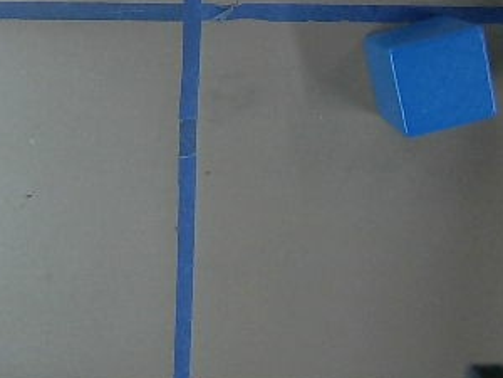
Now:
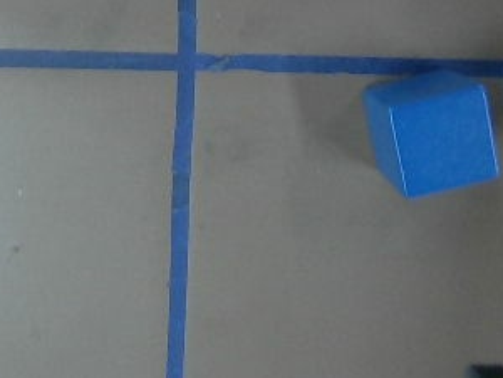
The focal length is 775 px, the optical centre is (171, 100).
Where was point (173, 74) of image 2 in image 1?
[179, 24]
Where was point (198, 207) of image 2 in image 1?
[205, 154]
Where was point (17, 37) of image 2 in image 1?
out of view
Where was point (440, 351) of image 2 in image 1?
[440, 293]
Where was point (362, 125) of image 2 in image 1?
[364, 72]
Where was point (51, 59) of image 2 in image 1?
[60, 10]
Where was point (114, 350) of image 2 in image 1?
[125, 293]
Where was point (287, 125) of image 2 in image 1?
[290, 72]
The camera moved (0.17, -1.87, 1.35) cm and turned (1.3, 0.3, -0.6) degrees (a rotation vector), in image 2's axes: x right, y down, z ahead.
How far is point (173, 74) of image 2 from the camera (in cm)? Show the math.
Match in image 1: (179, 24)
Lens distortion: small
Without the rotation = (179, 24) rotated by (-1.3, -0.3, 0.6) degrees = (176, 42)
Shift in y = 42 − 74 = -32 px
Pixels from centre = 42 − 100 = -58 px
Depth = (focal length × move down − pixels from centre × move ahead) / shift = (775 × (-1.87) − (-58) × 1.35) / (-32) = (-1449.25 − (-78.3)) / (-32) = -1370.95 / (-32) = 42.8 cm
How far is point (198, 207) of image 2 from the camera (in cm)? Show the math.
Match in image 1: (205, 154)
Lens distortion: small
Without the rotation = (205, 154) rotated by (-1.3, -0.3, 0.6) degrees = (200, 172)
Shift in y = 172 − 207 = -35 px
Pixels from centre = 172 − 100 = 72 px
Depth = (focal length × move down − pixels from centre × move ahead) / shift = (775 × (-1.87) − 72 × 1.35) / (-35) = (-1449.25 − 97.2) / (-35) = -1546.45 / (-35) = 44.2 cm
